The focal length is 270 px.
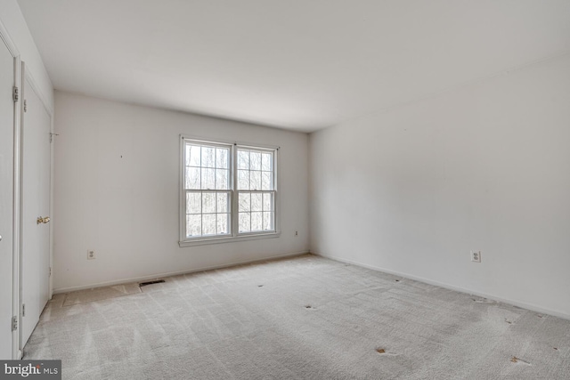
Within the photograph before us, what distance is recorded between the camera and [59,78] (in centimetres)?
298

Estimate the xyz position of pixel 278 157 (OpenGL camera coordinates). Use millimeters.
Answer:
(-125, 598, -5129)

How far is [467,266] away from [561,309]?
2.68 feet

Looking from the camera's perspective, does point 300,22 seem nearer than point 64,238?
Yes

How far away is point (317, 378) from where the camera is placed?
67.5 inches

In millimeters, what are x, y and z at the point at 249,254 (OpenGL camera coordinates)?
(-607, -1122, -4746)

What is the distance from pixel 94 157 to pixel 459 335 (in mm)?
4330

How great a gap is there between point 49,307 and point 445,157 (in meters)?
4.73

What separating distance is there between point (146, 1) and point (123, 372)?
8.03 feet

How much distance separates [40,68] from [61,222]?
175cm

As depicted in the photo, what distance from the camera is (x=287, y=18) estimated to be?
6.59 feet

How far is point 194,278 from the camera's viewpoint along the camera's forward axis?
3.85m

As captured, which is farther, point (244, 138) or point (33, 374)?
point (244, 138)

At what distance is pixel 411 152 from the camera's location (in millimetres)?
3781

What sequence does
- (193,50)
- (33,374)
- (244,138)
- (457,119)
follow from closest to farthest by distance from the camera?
(33,374) → (193,50) → (457,119) → (244,138)

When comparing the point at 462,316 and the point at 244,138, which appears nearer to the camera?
the point at 462,316

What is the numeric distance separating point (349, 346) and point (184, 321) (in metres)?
1.47

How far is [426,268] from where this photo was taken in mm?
3588

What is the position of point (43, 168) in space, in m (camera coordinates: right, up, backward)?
(-2.38, 0.21, -2.71)

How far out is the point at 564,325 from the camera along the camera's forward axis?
2387 millimetres

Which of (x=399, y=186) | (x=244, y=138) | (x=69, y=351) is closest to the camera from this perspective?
(x=69, y=351)

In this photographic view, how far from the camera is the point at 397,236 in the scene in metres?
3.91

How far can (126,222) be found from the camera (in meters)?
3.69
